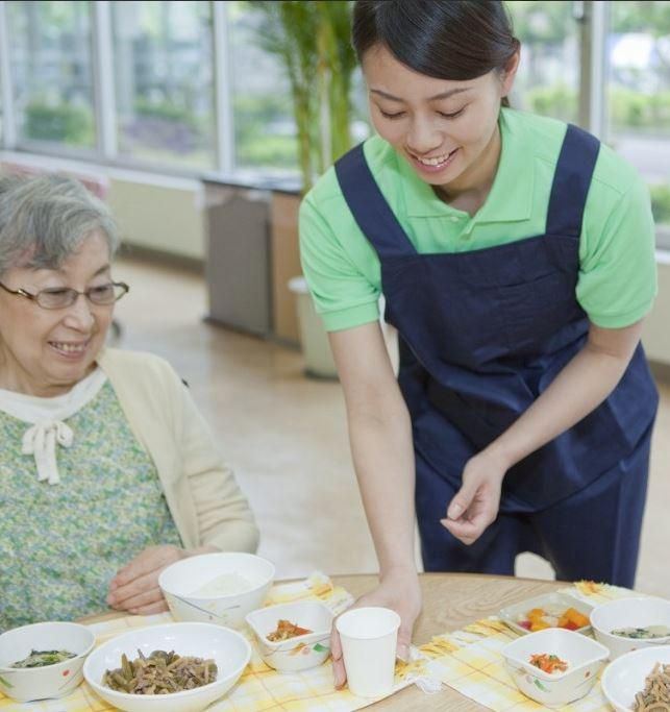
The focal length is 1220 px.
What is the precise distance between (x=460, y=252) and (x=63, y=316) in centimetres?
63

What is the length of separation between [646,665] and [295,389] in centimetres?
378

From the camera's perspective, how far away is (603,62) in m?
5.27

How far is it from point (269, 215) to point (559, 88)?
1.47 meters

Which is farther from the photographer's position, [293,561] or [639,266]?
[293,561]

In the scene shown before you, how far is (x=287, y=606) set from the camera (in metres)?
1.58

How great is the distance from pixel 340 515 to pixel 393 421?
2.02 metres

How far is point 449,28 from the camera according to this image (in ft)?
4.80

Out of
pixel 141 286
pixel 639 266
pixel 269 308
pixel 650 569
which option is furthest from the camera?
pixel 141 286

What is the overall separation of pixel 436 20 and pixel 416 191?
0.32m

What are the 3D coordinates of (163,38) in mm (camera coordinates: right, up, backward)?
(-1108, 2047, -7863)

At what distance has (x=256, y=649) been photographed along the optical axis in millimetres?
1536

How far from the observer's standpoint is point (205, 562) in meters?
1.73

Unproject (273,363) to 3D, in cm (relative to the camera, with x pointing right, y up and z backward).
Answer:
(-28, -3, -561)

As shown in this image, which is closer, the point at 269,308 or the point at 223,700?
the point at 223,700

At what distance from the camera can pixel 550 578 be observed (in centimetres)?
334

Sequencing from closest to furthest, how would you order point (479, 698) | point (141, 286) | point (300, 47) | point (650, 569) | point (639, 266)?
point (479, 698)
point (639, 266)
point (650, 569)
point (300, 47)
point (141, 286)

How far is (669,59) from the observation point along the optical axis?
5.02 m

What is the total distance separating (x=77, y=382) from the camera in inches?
77.5

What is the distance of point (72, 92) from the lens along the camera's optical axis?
912cm

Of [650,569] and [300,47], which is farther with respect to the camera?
[300,47]

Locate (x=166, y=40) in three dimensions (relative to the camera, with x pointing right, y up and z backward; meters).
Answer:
(-1.08, 2.03, -7.83)

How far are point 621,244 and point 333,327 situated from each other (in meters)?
0.42
